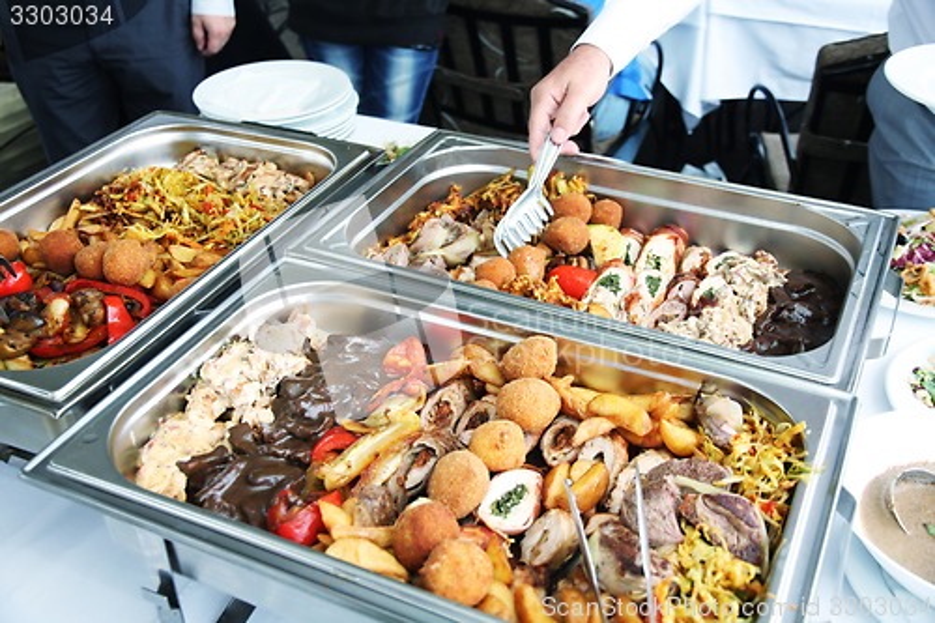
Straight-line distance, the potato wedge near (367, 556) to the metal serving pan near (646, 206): 55 cm.
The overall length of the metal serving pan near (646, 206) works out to 54 cm.
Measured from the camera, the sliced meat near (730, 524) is 95 cm away.
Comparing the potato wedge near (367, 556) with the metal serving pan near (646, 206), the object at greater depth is the metal serving pan.
